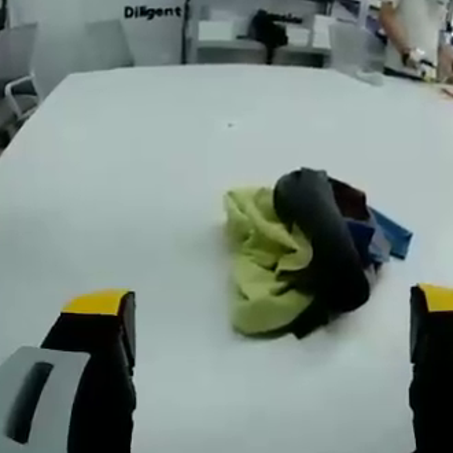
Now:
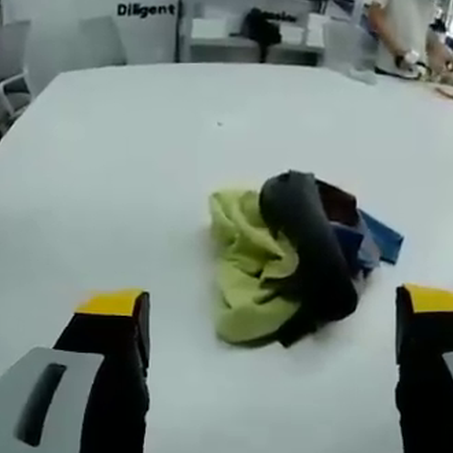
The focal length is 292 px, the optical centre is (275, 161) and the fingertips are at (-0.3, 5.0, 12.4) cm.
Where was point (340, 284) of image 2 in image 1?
[353, 276]
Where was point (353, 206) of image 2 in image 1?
[363, 203]
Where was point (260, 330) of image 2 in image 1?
[275, 322]
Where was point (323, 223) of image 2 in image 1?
[337, 219]
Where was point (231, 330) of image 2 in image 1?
[247, 322]
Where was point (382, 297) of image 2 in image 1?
[392, 290]
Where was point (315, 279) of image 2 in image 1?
[328, 272]
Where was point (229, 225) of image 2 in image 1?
[245, 221]
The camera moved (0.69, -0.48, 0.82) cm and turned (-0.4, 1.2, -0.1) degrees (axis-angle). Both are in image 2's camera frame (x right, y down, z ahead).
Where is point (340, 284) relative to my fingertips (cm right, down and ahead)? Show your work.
Match in image 1: (353, 276)
Lens distortion: too large to triangulate
Estimated depth ≈ 19.2 cm
Right of the camera ≈ 4.6 cm
Down from the camera ≈ 8.8 cm
From the fingertips = (right, down, depth) - fingertips = (4.6, 8.8, 19.2) - (-0.3, 5.0, 12.4) = (4.9, 3.8, 6.8) cm
Would the fingertips close on that exact spot? no
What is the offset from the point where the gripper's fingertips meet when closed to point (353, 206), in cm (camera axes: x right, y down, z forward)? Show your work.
Match in image 1: (363, 203)
Lens distortion: small
Without the rotation = (363, 203) rotated by (0.4, -1.2, 0.1) degrees = (356, 201)
Disparity in y = 201 - 206 = -5 px, too small to triangulate
Estimated depth ≈ 32.1 cm
Right of the camera ≈ 8.8 cm
Down from the camera ≈ 5.1 cm
From the fingertips = (right, down, depth) - fingertips = (8.8, 5.1, 32.1) - (-0.3, 5.0, 12.4) = (9.1, 0.1, 19.7) cm
Would the fingertips close on that exact spot? no
